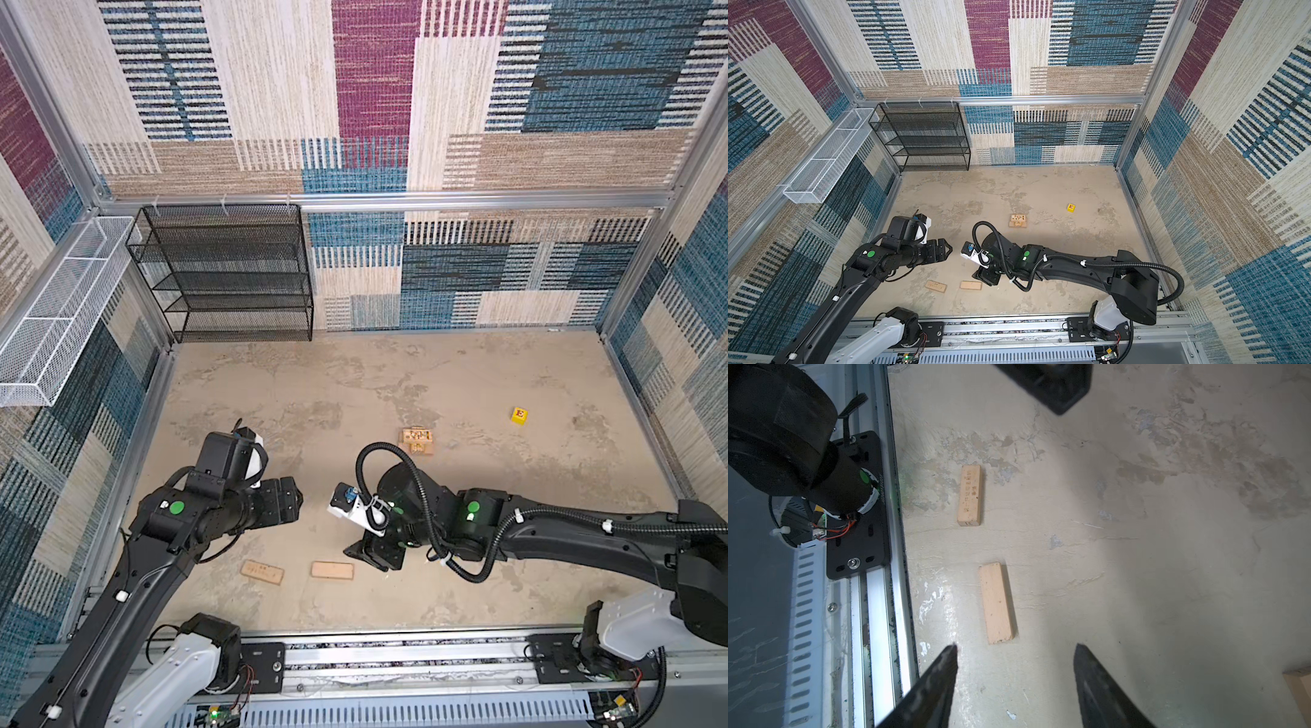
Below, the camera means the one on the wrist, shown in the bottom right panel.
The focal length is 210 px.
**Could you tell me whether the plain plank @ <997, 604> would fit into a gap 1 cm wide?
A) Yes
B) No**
B

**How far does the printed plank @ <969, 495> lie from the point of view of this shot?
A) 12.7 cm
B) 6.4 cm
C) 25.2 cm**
C

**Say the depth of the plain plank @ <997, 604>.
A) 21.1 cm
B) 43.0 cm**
A

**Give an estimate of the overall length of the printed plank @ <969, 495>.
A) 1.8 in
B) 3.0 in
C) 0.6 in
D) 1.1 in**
B

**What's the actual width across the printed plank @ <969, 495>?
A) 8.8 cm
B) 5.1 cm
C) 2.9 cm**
C

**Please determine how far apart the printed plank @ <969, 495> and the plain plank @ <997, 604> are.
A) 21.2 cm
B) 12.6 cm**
B

